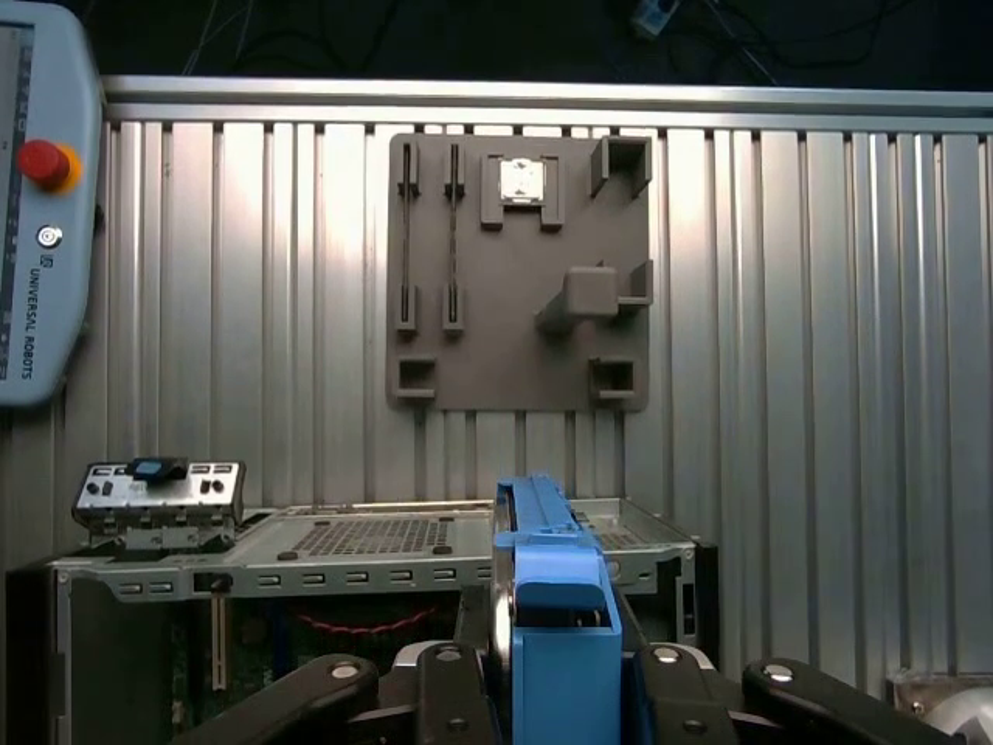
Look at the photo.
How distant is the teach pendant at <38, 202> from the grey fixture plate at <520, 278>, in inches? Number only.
14.1

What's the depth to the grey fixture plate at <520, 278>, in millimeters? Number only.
484

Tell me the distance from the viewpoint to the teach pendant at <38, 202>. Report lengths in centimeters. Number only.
44.1

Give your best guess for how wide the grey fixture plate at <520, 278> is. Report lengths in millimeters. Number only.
203

